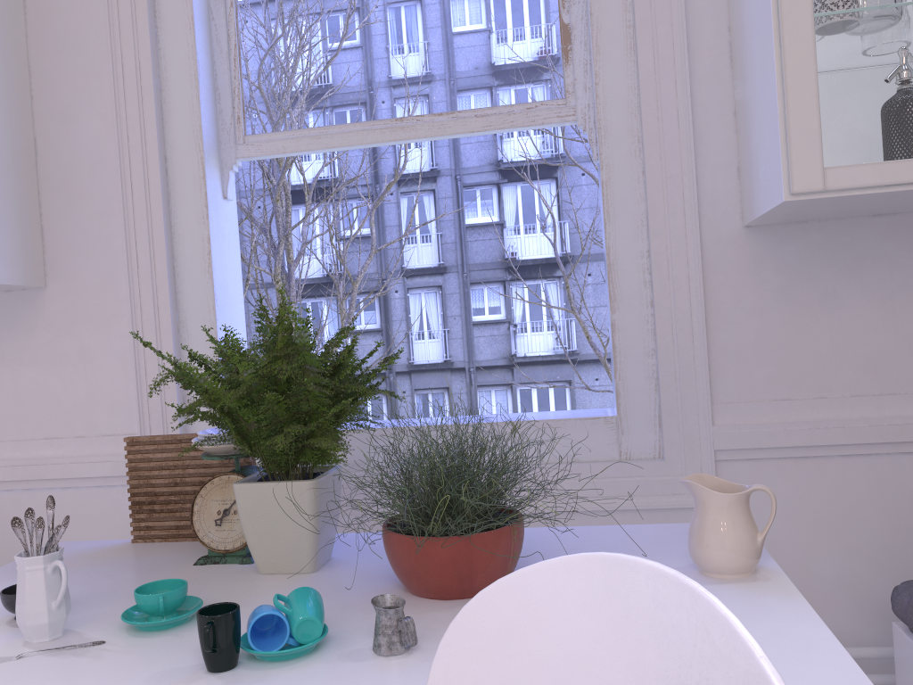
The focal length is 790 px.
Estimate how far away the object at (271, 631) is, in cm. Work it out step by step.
Edge pixels: (268, 604), (268, 651)
Actual size ≈ 6.4 cm
Apparent size = 651 − 604 = 47 px
Depth = focal length × actual size ÷ apparent size = 790 × 6.4 ÷ 47 = 107.6 cm
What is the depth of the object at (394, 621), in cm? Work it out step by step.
Edge pixels: (394, 594), (394, 655)
Actual size ≈ 8.2 cm
Apparent size = 655 − 594 = 61 px
Depth = focal length × actual size ÷ apparent size = 790 × 8.2 ÷ 61 = 106.2 cm
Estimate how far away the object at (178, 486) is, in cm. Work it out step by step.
Edge pixels: (127, 472), (234, 472)
Actual size ≈ 23.9 cm
Apparent size = 234 − 127 = 107 px
Depth = focal length × actual size ÷ apparent size = 790 × 23.9 ÷ 107 = 176.5 cm
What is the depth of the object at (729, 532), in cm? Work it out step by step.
Edge pixels: (718, 477), (718, 578)
Actual size ≈ 16.4 cm
Apparent size = 578 − 477 = 101 px
Depth = focal length × actual size ÷ apparent size = 790 × 16.4 ÷ 101 = 128.3 cm
